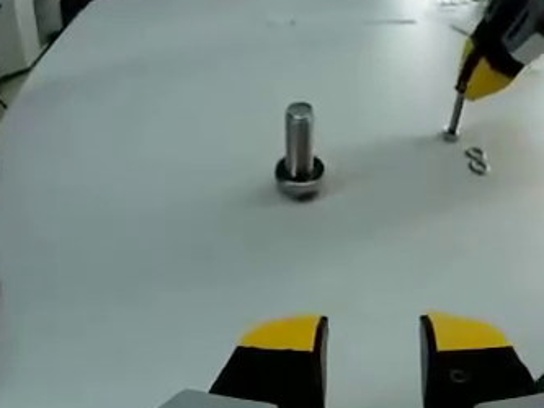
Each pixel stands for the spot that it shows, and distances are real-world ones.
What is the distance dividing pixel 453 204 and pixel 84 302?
278 mm

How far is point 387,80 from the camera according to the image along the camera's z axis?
1.272ft

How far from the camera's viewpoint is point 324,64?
42.1 centimetres

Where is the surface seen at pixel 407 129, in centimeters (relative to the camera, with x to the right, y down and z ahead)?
(13.0, -7.2, 31.2)

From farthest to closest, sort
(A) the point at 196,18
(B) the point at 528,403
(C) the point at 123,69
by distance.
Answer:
(A) the point at 196,18 → (C) the point at 123,69 → (B) the point at 528,403

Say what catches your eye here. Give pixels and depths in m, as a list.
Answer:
- round white table (152, 257): 0.226 m
- large upright bolt (299, 147): 0.229 m

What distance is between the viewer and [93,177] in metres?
0.284

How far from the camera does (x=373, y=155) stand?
28.6cm

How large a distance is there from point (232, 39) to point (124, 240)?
377mm

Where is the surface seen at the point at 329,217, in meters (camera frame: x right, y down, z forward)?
(0.040, 0.010, 0.242)

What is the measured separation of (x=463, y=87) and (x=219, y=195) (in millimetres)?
229

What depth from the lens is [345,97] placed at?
359mm

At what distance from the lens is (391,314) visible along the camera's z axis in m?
0.187

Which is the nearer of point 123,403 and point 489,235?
point 123,403

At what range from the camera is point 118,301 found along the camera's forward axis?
7.98 inches

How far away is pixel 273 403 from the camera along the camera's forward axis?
0.231ft

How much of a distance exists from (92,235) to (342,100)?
0.915 ft

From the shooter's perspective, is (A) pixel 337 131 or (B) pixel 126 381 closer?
(B) pixel 126 381
